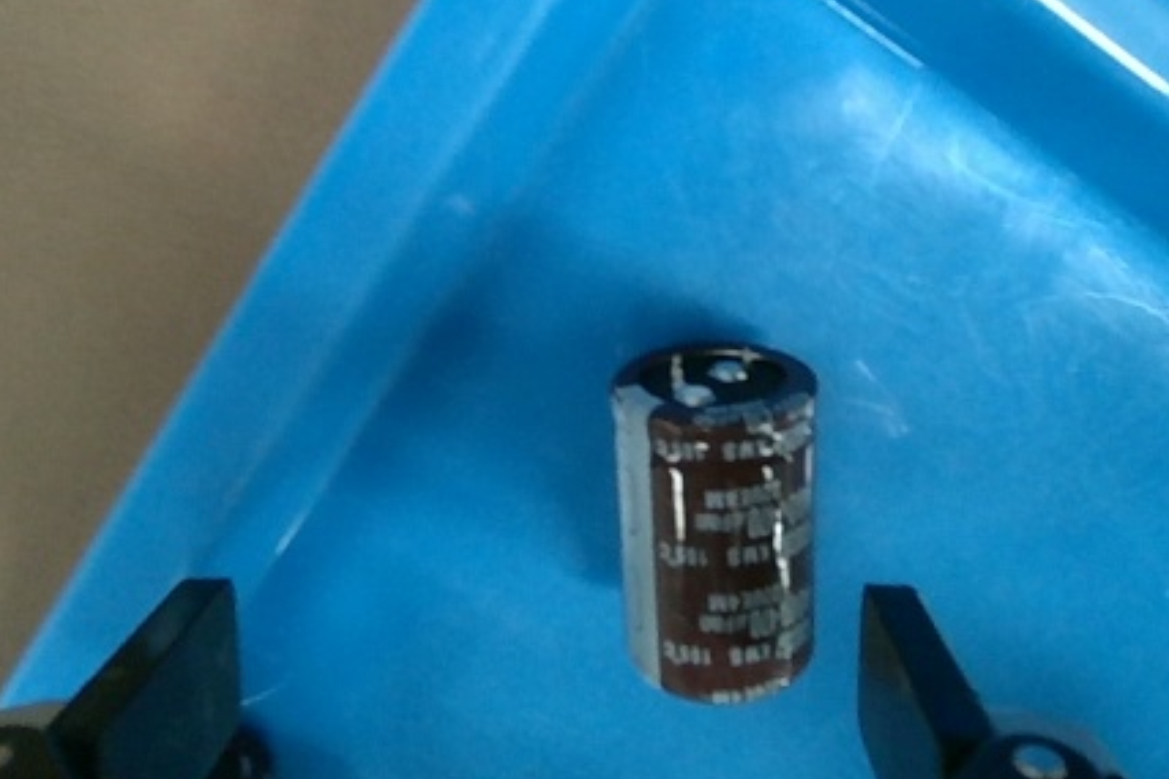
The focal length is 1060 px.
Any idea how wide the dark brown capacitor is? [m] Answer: 0.027 m
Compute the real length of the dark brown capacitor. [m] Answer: 0.051 m
